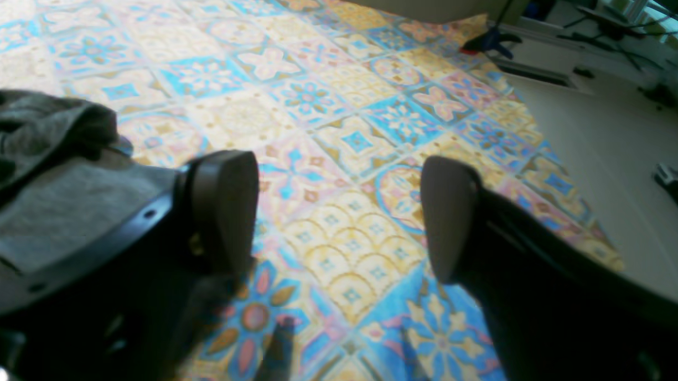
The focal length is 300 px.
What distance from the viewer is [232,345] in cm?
18.5

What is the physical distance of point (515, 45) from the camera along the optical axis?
0.610 meters

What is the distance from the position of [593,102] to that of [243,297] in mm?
662

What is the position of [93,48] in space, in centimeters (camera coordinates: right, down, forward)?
(-27.6, -16.0, 33.2)

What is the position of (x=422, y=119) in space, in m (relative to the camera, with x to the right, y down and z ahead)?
(0.105, -0.091, 0.387)

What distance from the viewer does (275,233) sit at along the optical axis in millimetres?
239

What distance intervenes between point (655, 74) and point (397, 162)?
0.849m

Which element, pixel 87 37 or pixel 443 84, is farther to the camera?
pixel 443 84

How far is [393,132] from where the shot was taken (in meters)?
0.354

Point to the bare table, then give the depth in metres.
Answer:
[334, 126], 0.337 metres

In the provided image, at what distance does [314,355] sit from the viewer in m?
0.191

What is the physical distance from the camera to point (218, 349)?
18.2 cm

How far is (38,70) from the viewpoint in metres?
0.292

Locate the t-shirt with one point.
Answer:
(35,132)

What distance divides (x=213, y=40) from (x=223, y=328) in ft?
1.188

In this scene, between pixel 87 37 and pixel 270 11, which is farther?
pixel 270 11

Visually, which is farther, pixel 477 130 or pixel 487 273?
pixel 477 130

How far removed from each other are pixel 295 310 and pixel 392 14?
0.600m

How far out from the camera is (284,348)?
0.190 metres
